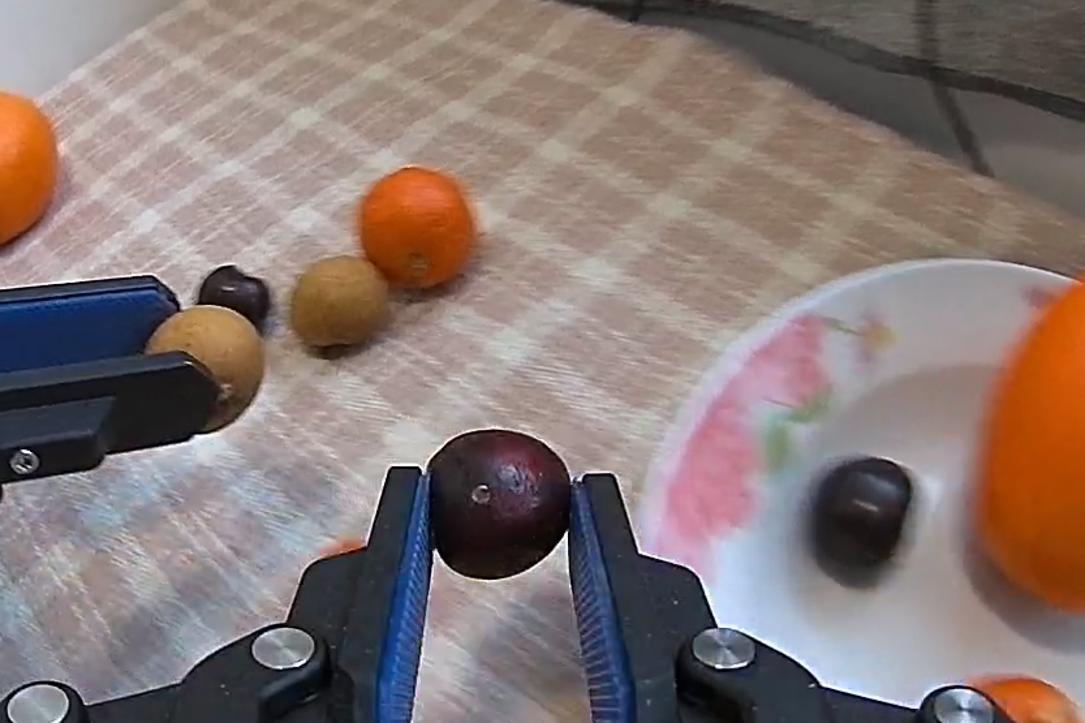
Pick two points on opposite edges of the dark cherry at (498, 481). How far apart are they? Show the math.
Real size ≈ 2.3 cm
Opposite edges: (494, 428), (505, 576)
Apparent size = √((505 - 494)² + (576 - 428)²) = 148 px
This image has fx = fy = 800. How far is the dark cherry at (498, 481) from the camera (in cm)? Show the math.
Distance = focal length · real size / apparent size = 800 · 2.3 / 148 = 12.4 cm
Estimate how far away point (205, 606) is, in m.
0.18
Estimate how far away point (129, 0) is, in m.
0.39
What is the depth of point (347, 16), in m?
0.37
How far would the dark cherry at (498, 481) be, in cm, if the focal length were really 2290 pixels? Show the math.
Distance = focal length · real size / apparent size = 2290 · 2.3 / 148 = 35.6 cm
